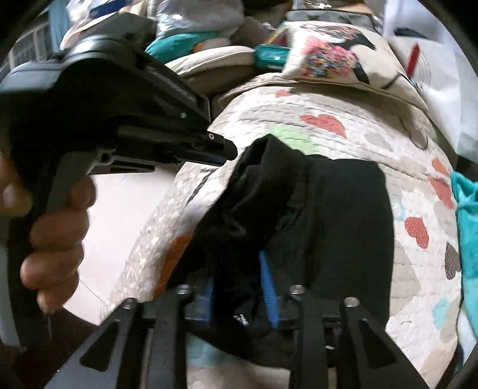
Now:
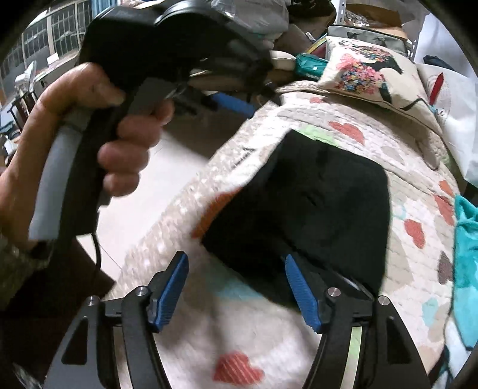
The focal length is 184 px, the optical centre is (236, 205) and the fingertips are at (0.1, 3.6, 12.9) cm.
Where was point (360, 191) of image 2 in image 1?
[351, 198]
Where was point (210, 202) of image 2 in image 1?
[167, 249]
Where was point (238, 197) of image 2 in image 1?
[198, 238]
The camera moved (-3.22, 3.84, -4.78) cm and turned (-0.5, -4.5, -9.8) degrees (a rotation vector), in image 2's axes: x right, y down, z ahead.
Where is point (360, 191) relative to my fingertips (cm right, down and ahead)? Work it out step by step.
Same point in image 1: (351, 198)
Lens distortion: too large to triangulate
Estimated depth ≈ 18.3 cm
Right of the camera ≈ 14.8 cm
Down from the camera ≈ -1.7 cm
From the fingertips = (right, down, depth) - fingertips = (14.8, -1.7, 18.3) - (0.1, 3.6, 12.9) = (14.7, -5.3, 5.4) cm
Between the fingers? no
